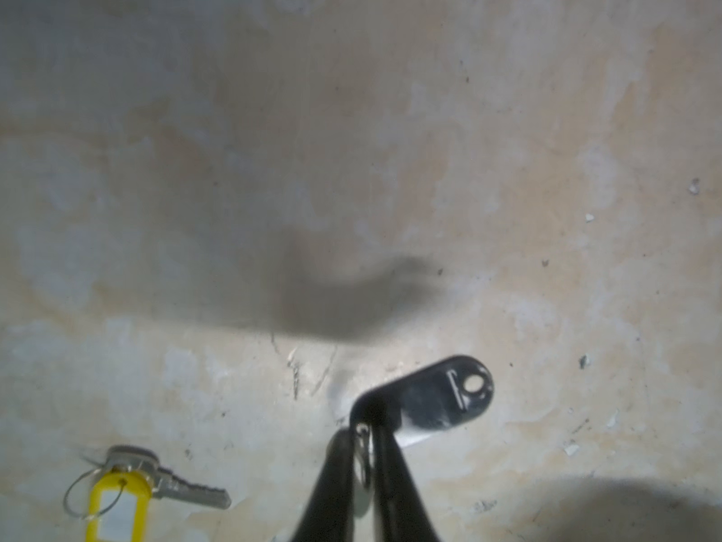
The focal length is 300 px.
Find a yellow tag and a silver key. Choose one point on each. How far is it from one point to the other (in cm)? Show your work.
Yellow tag: pixel (122, 522), depth ≈ 13.1 cm
Silver key: pixel (125, 458), depth ≈ 12.4 cm
Difference in the image plane ≈ 3.1 cm
Depth difference = 13.1 - 12.4 = 0.7 cm
Total distance = √(difference in the image plane² + depth difference²) = √(3.1² + 0.7²) = 3.2 cm
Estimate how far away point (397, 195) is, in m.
0.11
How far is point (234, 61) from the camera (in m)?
0.10
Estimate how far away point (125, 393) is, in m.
0.12
